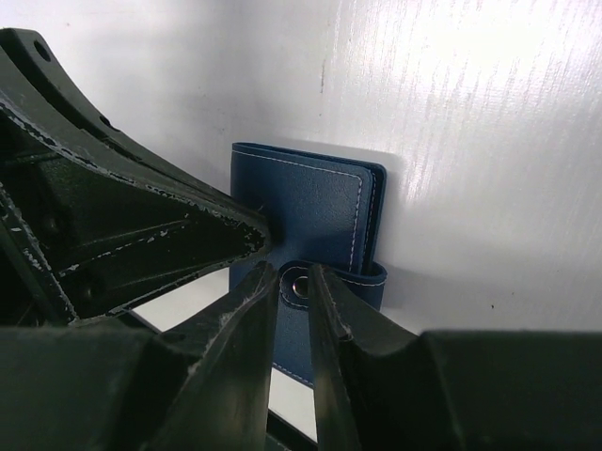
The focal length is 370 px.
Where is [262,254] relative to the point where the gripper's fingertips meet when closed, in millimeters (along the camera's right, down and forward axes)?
(-13, -5, 13)

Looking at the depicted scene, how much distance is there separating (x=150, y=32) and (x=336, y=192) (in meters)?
0.154

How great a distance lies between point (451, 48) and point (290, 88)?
69 mm

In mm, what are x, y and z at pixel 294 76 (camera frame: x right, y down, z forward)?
(-2, -64, 162)

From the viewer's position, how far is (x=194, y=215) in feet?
0.472

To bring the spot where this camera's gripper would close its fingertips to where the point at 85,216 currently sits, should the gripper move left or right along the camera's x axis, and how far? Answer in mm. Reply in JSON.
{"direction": "left", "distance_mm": 74}

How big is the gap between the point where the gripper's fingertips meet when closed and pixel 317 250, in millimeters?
15

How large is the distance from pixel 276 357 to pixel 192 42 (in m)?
0.168

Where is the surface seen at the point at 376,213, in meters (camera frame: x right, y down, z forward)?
(0.031, -0.004, 0.147)

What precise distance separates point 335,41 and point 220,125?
0.076 meters

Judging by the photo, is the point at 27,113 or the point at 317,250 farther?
the point at 317,250

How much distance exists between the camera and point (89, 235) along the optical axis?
0.134 metres

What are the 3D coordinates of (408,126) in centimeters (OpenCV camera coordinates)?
(4.1, -3.6, 13.9)

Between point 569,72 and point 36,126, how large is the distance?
0.520 feet

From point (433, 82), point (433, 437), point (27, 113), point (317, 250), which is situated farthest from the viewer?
point (317, 250)

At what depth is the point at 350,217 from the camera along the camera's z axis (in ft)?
0.473

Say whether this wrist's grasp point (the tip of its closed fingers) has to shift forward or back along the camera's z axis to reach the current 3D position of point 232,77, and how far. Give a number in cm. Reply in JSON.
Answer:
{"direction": "forward", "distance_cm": 3.3}

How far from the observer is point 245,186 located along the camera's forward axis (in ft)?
0.579

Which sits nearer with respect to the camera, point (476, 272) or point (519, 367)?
point (519, 367)

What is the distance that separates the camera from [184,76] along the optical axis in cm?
20.2

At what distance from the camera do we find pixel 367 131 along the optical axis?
149 millimetres

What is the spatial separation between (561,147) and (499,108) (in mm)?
22

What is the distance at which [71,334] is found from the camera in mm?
33

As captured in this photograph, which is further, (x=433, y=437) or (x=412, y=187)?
(x=412, y=187)

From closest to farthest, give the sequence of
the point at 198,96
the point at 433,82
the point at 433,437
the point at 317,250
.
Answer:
the point at 433,437 < the point at 433,82 < the point at 317,250 < the point at 198,96

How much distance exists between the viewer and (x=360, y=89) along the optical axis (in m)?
0.146

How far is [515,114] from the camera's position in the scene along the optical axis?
0.118 meters
